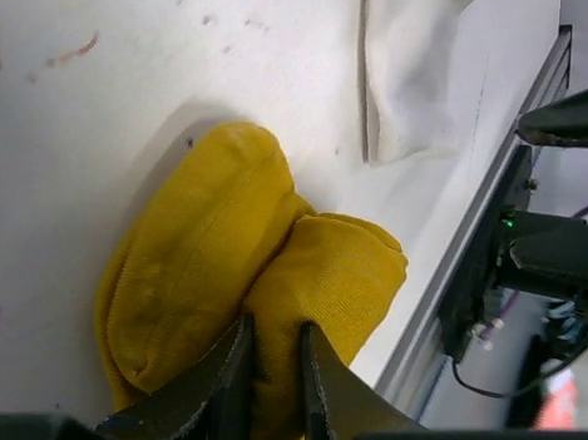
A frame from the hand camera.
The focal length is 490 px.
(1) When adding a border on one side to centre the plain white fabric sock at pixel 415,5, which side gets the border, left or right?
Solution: right
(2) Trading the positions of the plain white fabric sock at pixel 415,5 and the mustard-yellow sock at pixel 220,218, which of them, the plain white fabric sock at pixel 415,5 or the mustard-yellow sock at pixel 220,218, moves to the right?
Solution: the mustard-yellow sock
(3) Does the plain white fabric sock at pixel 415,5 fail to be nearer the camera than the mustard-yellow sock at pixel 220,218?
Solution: yes
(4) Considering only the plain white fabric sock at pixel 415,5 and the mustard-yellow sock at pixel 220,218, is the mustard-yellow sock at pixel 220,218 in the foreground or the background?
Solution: the foreground
